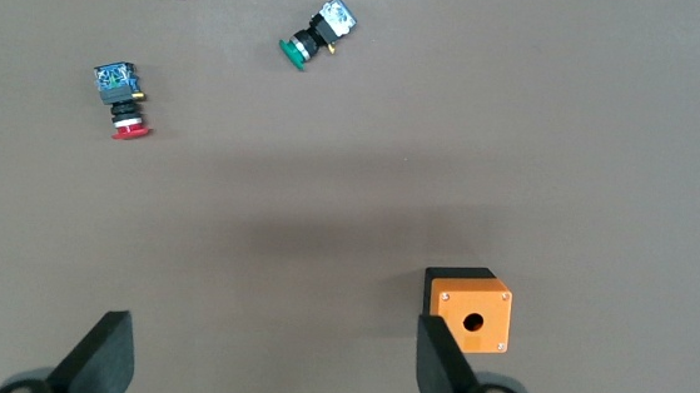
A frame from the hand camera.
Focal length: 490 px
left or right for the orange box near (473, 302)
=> Right.
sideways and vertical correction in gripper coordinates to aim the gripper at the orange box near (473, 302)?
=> 185 millimetres to the right / 141 millimetres down.
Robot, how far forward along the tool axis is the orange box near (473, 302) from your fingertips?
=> ~327 millimetres.
